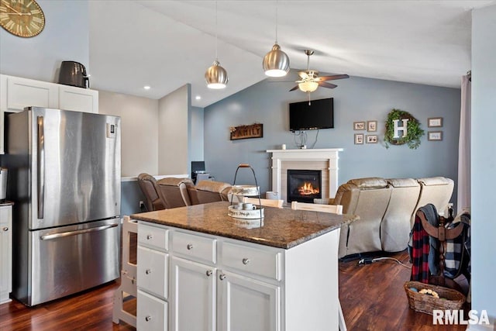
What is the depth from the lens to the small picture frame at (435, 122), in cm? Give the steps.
Edge pixels: (427, 122), (442, 122)
True span across the view ≈ 28.1 cm
Span in pixels = 442 - 427 = 15 px
Focal length ≈ 320 px
Distance = focal length · true span / span in pixels = 320 · 28.1 / 15 = 599.5 cm
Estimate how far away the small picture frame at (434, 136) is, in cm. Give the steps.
Edge pixels: (427, 136), (442, 135)
True span across the view ≈ 27.4 cm
Span in pixels = √((442 - 427)² + (136 - 135)²) = 15 px
Distance = focal length · true span / span in pixels = 320 · 27.4 / 15 = 584.5 cm
